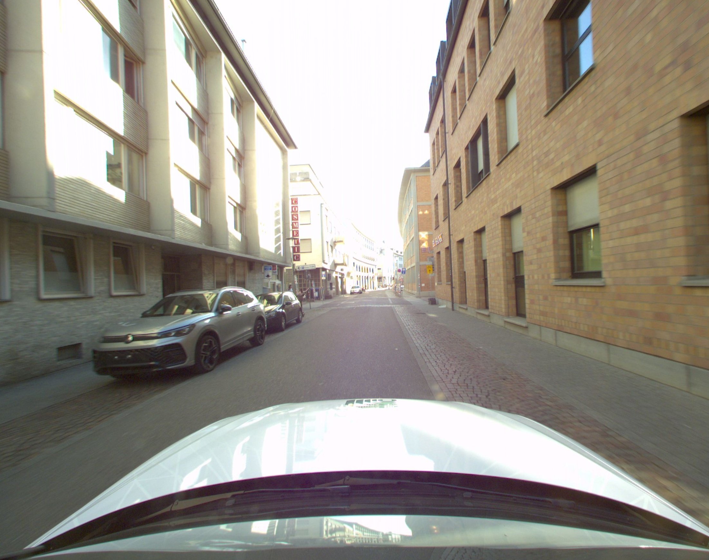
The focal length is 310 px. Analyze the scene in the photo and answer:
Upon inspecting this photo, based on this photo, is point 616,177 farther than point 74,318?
No

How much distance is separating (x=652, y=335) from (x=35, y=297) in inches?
428

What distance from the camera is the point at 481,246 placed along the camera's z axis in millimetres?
12765

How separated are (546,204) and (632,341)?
3539 millimetres

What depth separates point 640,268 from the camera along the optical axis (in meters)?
4.50

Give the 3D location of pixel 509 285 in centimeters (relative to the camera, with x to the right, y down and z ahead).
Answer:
(496, 18, 980)

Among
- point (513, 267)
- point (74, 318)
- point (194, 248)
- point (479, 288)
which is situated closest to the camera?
point (74, 318)

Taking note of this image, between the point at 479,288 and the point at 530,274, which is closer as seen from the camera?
the point at 530,274

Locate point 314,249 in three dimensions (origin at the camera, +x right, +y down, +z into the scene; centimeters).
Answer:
(-434, -336, 3493)

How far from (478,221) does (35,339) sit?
13.0m

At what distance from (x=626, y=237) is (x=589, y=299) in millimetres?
1406

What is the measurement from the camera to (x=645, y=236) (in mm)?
4379

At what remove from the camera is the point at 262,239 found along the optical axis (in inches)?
729

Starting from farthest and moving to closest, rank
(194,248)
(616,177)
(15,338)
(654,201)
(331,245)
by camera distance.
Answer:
(331,245)
(194,248)
(15,338)
(616,177)
(654,201)

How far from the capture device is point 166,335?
5547mm

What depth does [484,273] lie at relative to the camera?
12.8 m

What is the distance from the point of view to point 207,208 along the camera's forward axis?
1317 cm

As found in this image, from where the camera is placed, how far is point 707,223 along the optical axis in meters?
3.81

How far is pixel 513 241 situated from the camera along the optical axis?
9.63 m

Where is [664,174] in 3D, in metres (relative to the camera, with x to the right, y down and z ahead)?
(4.18, -1.40, 4.04)

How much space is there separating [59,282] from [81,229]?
1271mm

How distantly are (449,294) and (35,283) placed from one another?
53.9 ft

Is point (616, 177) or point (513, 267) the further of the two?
point (513, 267)
